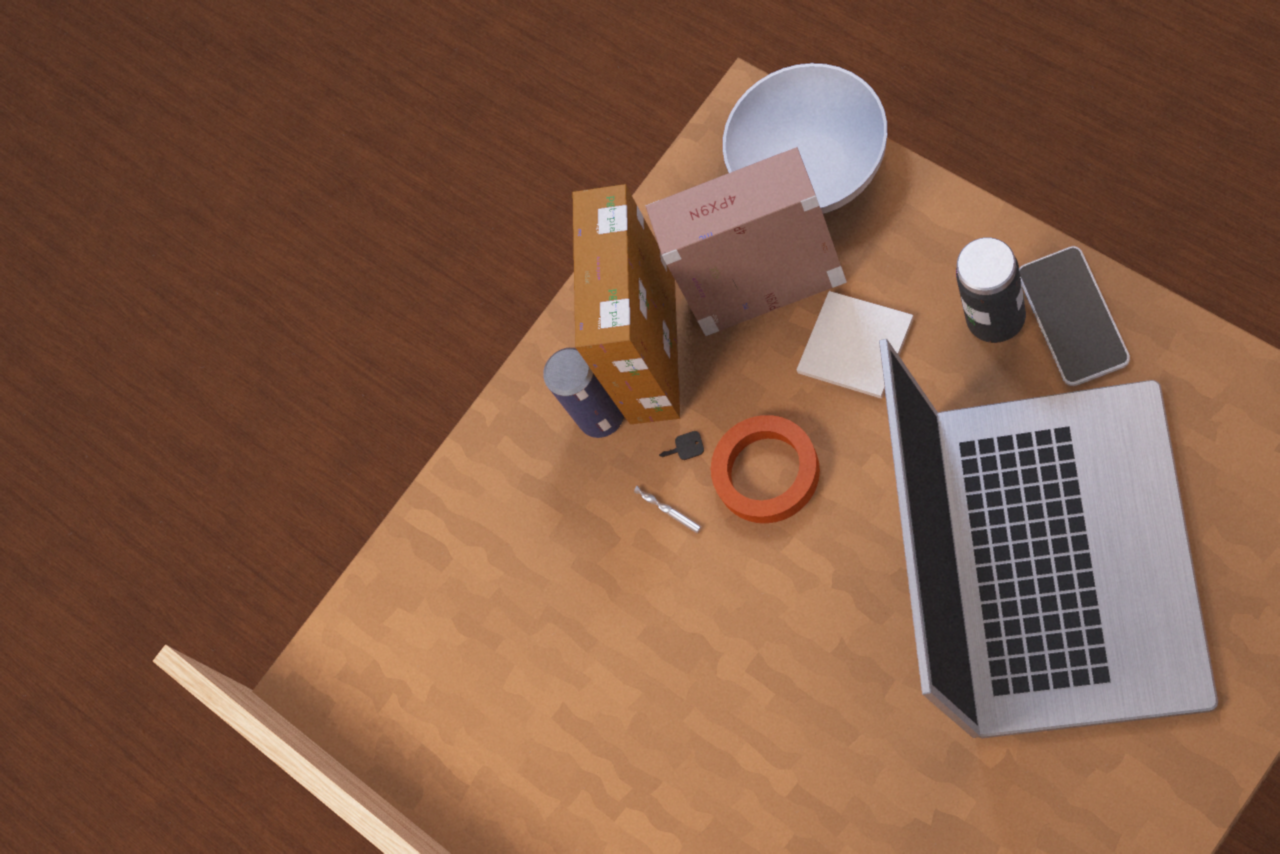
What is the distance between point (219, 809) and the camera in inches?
112.17

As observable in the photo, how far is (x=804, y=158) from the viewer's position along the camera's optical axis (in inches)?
82.82

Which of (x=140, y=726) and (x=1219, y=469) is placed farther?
(x=140, y=726)

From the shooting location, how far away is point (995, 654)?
1852 millimetres

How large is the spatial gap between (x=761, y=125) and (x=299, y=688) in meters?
0.792

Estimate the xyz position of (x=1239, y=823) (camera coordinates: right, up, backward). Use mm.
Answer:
(782, -517, -2491)

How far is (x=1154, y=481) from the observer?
187.4 centimetres

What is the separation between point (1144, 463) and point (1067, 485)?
0.254 feet

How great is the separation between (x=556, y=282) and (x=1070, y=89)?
0.847m

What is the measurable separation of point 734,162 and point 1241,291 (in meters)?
1.013

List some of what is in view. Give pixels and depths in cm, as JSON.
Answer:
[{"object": "bowl", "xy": [812, 123], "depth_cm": 211.4}, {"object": "key", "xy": [686, 446], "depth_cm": 201.9}]

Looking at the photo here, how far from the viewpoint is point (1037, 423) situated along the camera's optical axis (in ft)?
6.312

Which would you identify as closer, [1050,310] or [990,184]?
[1050,310]

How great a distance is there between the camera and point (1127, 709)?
1.804 metres

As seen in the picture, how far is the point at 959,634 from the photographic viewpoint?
1.827 m

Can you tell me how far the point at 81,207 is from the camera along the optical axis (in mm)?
3304

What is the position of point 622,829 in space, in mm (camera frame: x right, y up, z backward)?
(-17, -399, -1895)

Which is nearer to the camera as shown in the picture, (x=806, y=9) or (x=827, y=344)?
(x=827, y=344)
